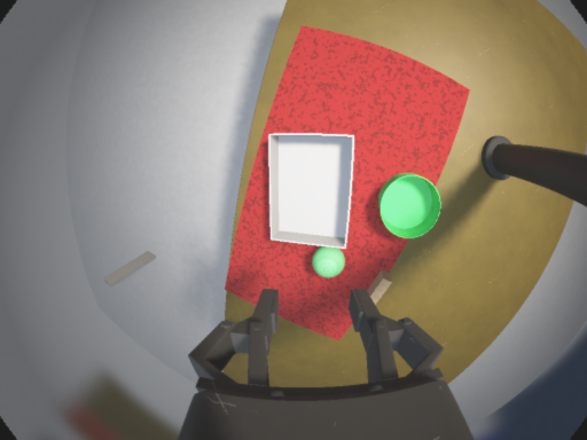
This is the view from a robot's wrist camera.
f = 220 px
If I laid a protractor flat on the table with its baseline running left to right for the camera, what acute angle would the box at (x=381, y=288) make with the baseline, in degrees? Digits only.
69
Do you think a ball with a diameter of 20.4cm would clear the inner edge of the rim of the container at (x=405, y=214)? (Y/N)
N
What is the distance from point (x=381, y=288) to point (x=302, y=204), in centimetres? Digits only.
24.2
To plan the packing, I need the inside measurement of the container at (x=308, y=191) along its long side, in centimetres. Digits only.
20.0
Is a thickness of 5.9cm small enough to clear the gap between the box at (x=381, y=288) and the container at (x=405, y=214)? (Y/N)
Y
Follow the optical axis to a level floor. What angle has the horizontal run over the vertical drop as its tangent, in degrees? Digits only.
24
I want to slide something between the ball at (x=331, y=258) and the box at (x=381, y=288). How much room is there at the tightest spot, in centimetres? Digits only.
8.5
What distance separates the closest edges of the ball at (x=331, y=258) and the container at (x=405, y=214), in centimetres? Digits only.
10.3
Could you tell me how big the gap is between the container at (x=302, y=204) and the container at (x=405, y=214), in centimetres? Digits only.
5.4
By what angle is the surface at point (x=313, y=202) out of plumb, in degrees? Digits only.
90
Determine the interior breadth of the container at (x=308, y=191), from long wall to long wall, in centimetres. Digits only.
14.4
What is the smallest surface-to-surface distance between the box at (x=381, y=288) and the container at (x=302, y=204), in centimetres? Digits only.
10.6
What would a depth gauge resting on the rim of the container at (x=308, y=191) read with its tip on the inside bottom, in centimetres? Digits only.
4.4
